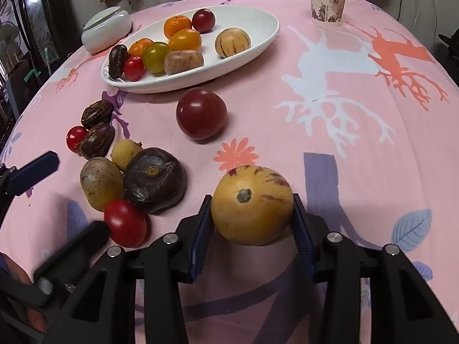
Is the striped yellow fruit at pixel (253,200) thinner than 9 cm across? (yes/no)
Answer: Yes
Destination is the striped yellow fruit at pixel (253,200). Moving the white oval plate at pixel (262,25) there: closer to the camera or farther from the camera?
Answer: Closer
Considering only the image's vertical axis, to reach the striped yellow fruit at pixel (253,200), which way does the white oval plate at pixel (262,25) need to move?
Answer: Down
